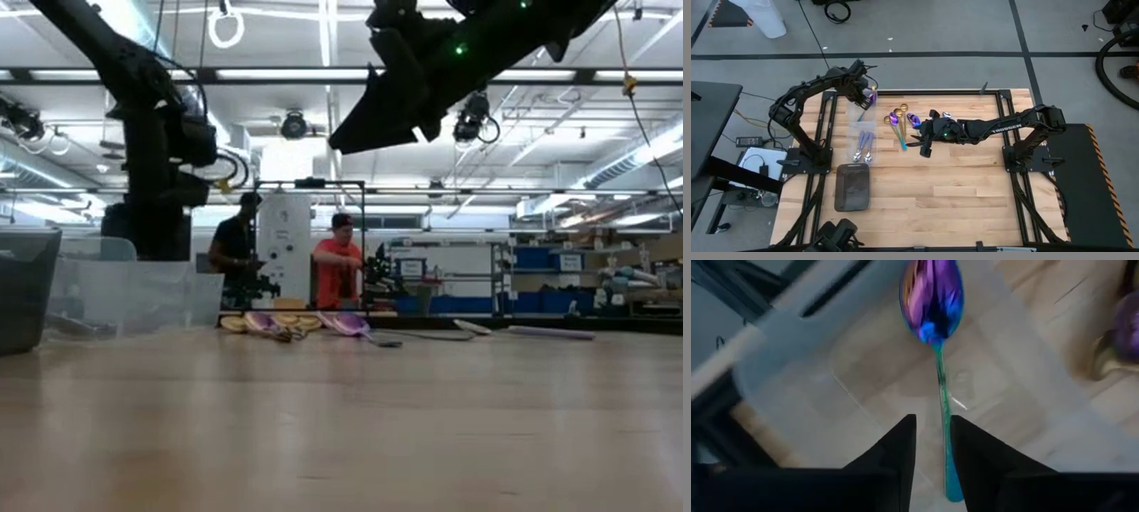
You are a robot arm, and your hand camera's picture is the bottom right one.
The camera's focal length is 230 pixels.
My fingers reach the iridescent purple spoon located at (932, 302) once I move 0.1 centimetres to the left, 5.7 centimetres up and 5.1 centimetres forward.
